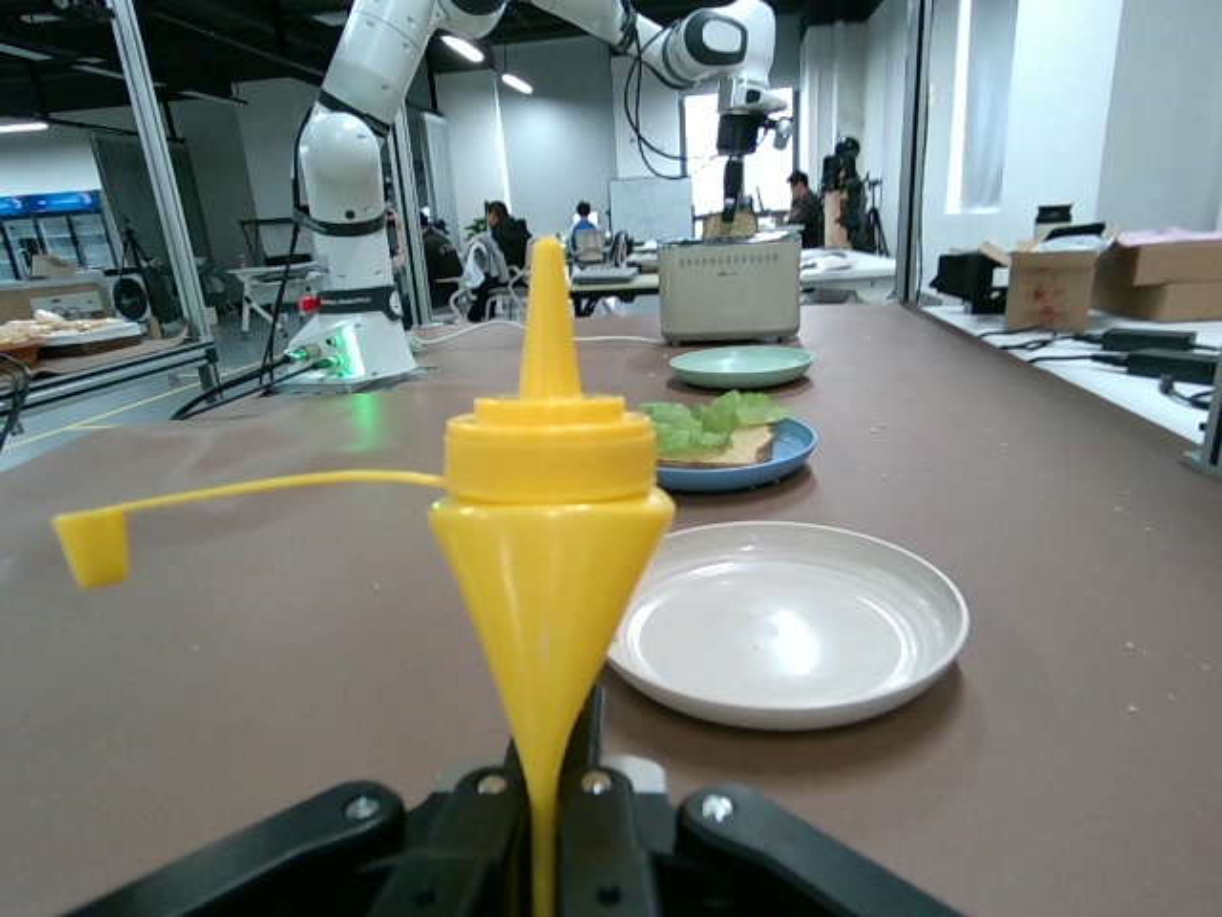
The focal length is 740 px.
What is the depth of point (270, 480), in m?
0.66
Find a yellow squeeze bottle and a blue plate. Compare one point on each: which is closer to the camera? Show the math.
Yellow squeeze bottle: pixel (554, 516), depth ≈ 12.1 cm
Blue plate: pixel (684, 478), depth ≈ 60.6 cm
Comparison: 12.1 < 60.6
Closer to the camera: yellow squeeze bottle
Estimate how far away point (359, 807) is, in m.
0.11
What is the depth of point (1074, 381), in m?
0.93
